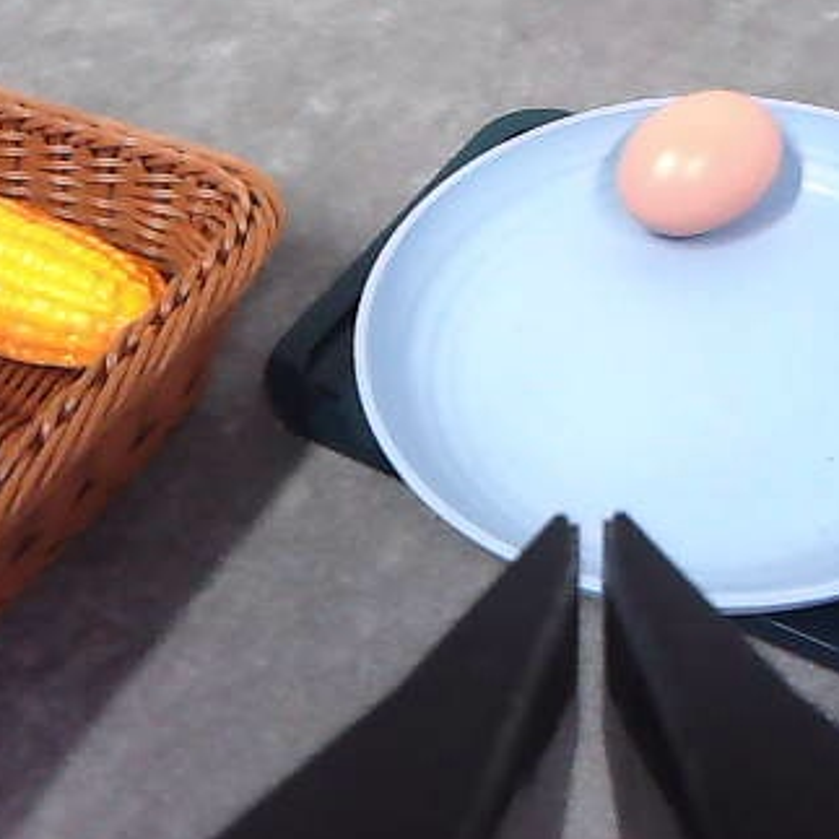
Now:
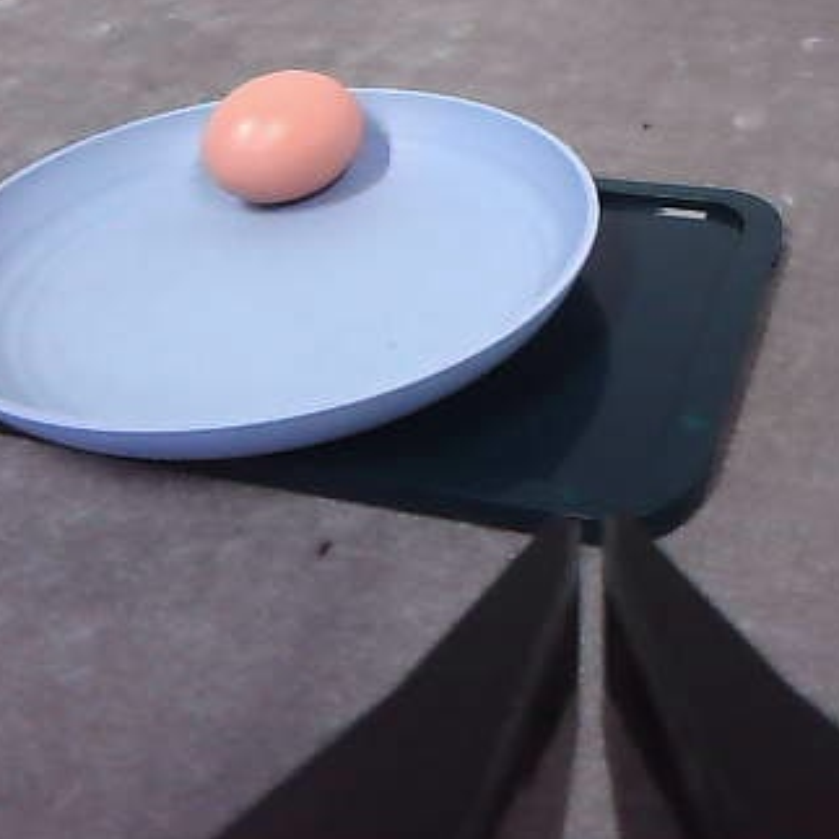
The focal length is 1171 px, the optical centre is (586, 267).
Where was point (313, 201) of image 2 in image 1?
[723, 239]
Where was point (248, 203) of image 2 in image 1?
[660, 240]
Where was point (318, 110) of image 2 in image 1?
[738, 138]
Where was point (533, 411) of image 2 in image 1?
out of view
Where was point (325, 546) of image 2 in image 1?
hidden
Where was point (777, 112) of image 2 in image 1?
out of view
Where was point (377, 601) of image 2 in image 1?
out of view
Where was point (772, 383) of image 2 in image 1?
out of view
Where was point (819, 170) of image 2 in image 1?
out of view
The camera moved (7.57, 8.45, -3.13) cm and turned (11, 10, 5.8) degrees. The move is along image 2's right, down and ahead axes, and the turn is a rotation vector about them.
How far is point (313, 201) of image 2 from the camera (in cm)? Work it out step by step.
Same point in image 1: (723, 239)
Lens distortion: small
With the camera's turn undone = (723, 239) rotated by (-11, -10, -5.8) degrees = (526, 462)
Shift in y = 462 - 201 = 261 px
Pixels from centre = 462 - 267 = 195 px
Depth = (focal length * move down - pixels from centre * move ahead) / shift = (1171 * 8.45 - 195 * (-3.13)) / 261 = (9894.95 - (-610.35)) / 261 = 10505.3 / 261 = 40.3 cm
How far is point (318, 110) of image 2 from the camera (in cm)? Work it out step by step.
Same point in image 1: (738, 138)
Lens distortion: small
With the camera's turn undone = (738, 138) rotated by (-11, -10, -5.8) degrees = (530, 360)
Shift in y = 360 - 110 = 250 px
Pixels from centre = 360 - 267 = 93 px
Depth = (focal length * move down - pixels from centre * move ahead) / shift = (1171 * 8.45 - 93 * (-3.13)) / 250 = (9894.95 - (-291.09)) / 250 = 10186.04 / 250 = 40.7 cm
